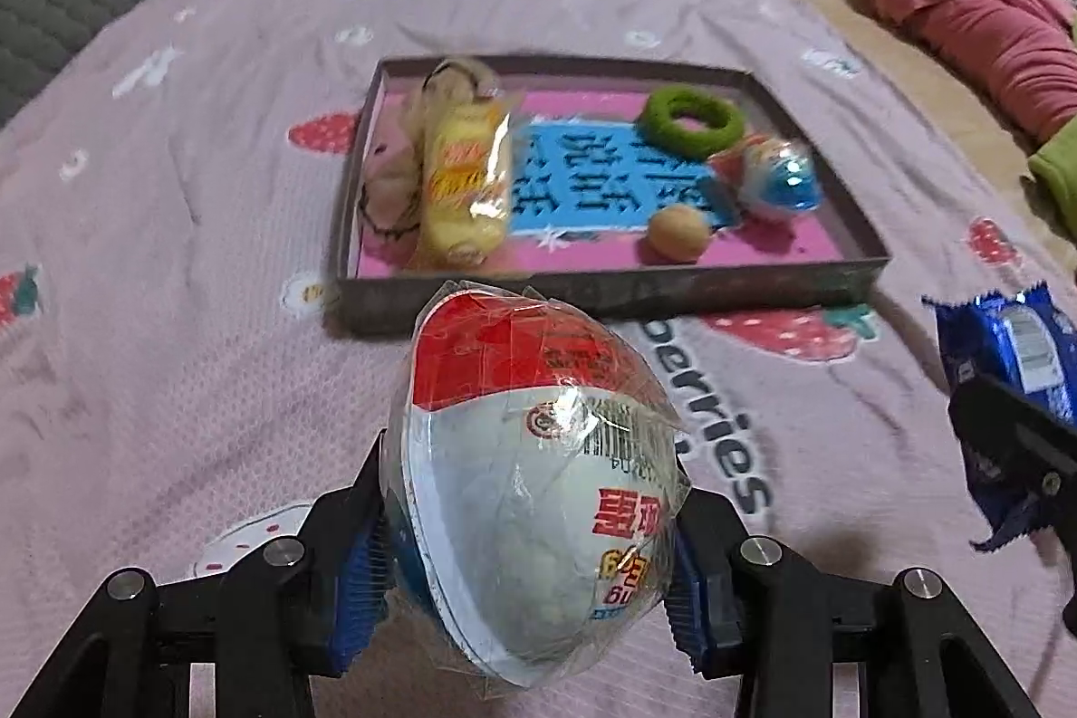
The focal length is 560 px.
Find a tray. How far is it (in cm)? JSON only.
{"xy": [383, 301], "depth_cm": 25.0}
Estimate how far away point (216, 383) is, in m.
0.222
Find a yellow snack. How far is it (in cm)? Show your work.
Pixel: (469, 138)
Endpoints: (423, 179), (511, 184)
Size in pixels = sqrt((511 - 423)^2 + (184 - 179)^2) = 88 px
True size: about 4.1 cm
Depth = focal length * true size / size in pixels = 560 * 4.1 / 88 = 26.1 cm
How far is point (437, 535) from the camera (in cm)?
7.1
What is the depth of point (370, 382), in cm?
23.7
